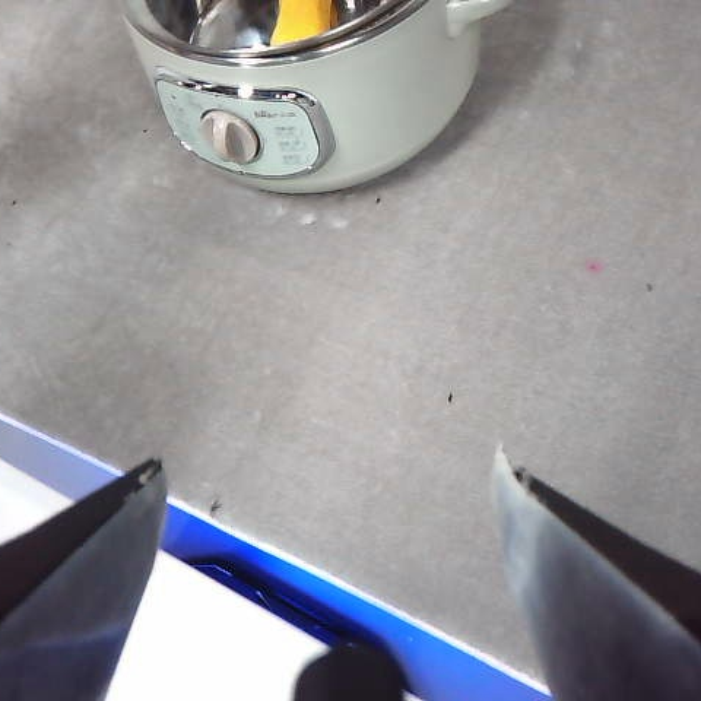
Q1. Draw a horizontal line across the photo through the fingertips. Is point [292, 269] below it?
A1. no

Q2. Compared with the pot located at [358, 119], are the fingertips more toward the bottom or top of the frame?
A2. bottom

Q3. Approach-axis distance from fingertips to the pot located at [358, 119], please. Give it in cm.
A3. 33.5

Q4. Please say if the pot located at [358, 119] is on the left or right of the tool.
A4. right

